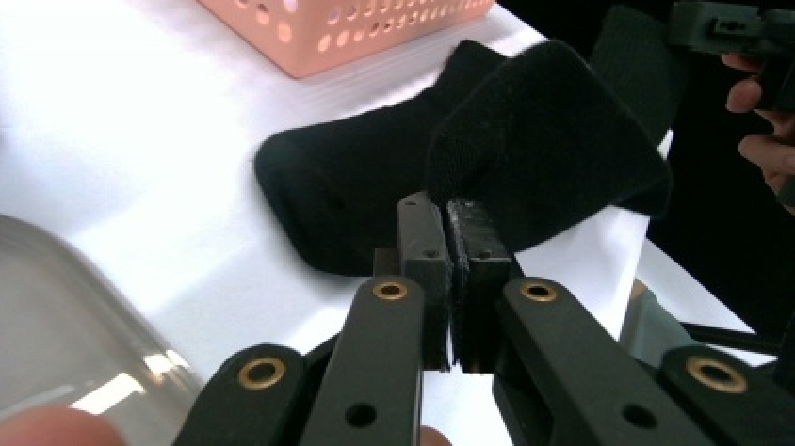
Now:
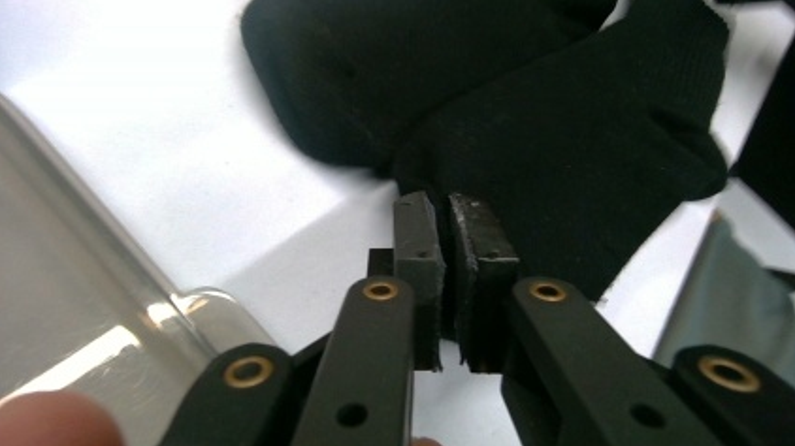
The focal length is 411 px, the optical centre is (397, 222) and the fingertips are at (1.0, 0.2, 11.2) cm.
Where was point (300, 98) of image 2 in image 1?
[309, 224]
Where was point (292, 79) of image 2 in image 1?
[302, 210]
